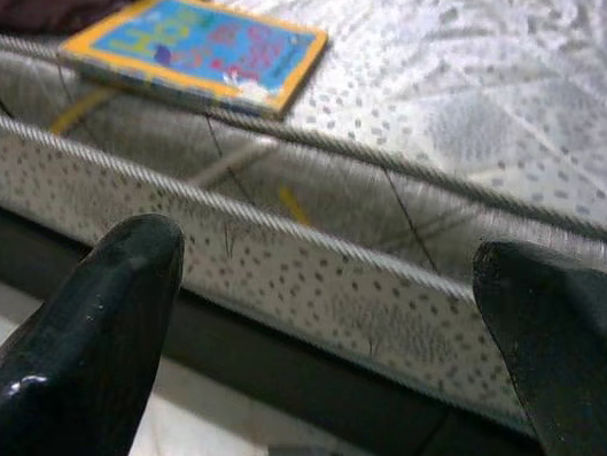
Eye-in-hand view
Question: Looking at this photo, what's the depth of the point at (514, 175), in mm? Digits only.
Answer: 323

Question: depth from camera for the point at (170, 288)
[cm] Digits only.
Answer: 9.2

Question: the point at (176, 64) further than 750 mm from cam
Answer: no

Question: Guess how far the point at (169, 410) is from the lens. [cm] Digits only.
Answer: 58.4

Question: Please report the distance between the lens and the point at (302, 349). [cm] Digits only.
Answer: 46.1

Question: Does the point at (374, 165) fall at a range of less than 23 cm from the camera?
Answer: no

